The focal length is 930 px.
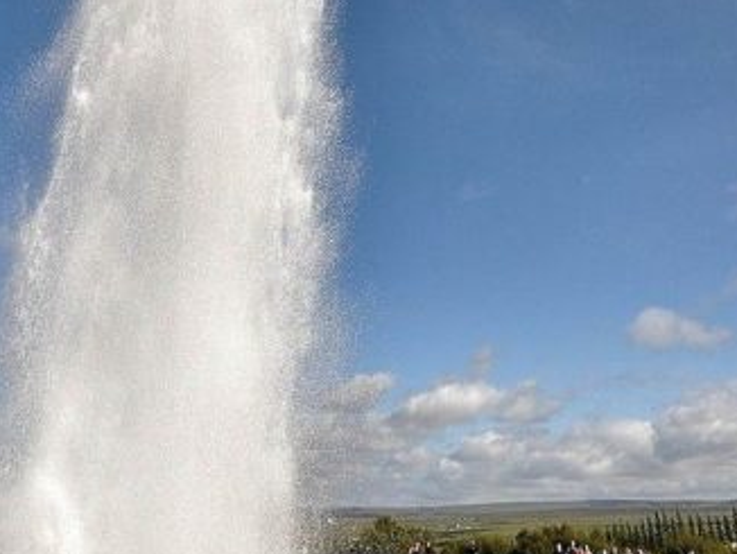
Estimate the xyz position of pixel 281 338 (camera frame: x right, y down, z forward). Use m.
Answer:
(-2.01, 1.33, 20.84)

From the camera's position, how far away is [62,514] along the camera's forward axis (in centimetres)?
1618

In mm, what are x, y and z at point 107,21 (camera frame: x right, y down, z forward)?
(-5869, -5711, 19829)

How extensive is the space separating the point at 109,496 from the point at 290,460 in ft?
16.2

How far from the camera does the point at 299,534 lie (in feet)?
69.9

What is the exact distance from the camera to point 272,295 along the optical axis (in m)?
20.8

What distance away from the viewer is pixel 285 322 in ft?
69.4

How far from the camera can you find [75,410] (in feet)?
56.1

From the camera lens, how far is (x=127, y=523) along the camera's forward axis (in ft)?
55.4

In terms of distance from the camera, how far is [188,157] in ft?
64.7

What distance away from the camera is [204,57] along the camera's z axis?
2025cm

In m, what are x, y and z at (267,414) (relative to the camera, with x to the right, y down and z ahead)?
(-2.21, 2.90, 19.96)

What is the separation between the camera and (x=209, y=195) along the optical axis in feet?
64.8
